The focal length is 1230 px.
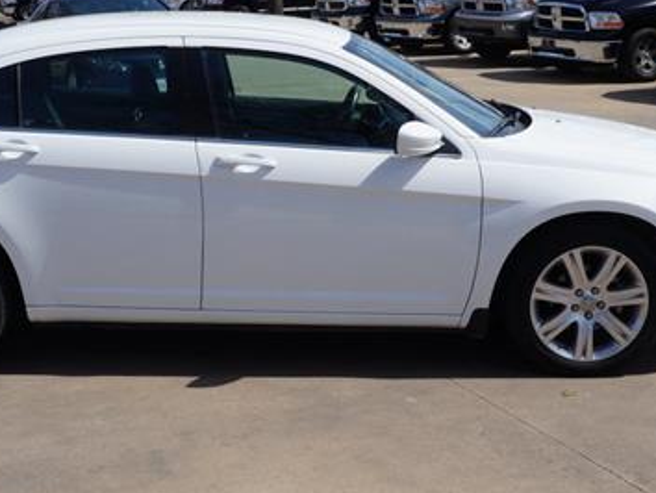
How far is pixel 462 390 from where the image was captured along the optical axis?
5.38m

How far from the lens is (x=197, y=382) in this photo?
544 centimetres

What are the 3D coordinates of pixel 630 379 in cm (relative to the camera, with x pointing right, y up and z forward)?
(134, -59, 558)

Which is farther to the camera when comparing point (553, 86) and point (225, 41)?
point (553, 86)

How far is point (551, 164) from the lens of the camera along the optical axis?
214 inches

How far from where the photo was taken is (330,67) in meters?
5.43

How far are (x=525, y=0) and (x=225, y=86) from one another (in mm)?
15227

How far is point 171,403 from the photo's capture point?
520 centimetres

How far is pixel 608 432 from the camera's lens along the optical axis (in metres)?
4.93

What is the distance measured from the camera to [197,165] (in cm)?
530

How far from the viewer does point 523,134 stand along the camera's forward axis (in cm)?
570

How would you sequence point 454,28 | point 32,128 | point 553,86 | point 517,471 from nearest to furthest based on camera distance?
point 517,471, point 32,128, point 553,86, point 454,28

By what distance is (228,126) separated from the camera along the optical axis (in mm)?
5395

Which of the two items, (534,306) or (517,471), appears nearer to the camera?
(517,471)

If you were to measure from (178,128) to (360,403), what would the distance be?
4.70ft

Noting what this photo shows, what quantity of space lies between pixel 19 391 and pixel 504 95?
38.8 ft

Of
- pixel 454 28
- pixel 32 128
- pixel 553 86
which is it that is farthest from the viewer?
pixel 454 28

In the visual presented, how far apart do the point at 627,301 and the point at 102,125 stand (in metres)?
2.44

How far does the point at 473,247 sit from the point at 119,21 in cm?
194

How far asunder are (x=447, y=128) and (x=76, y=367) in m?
2.01

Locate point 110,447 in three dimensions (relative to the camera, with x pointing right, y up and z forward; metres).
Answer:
(-0.84, -0.78, 4.72)

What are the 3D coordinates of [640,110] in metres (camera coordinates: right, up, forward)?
(3.60, 1.58, 14.47)

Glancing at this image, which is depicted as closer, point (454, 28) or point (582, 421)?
point (582, 421)
